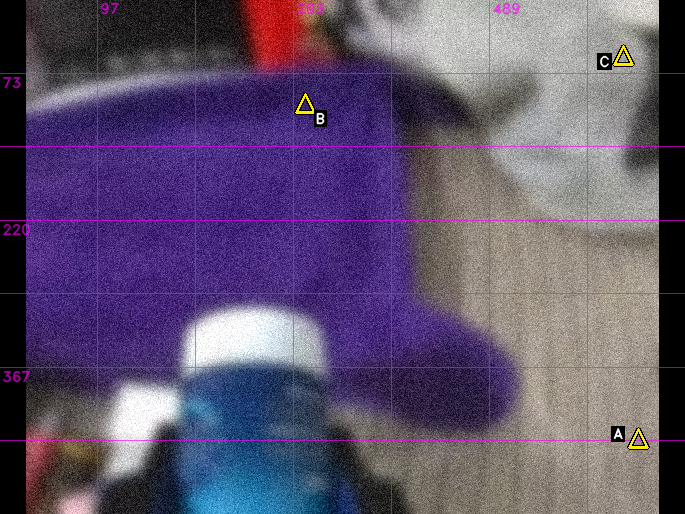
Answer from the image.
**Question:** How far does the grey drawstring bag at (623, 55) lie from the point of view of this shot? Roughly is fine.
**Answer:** Roughly 17 centimetres.

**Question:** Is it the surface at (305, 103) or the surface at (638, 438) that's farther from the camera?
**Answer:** The surface at (305, 103).

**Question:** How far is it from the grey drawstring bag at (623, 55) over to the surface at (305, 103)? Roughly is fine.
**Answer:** Roughly 20 centimetres.

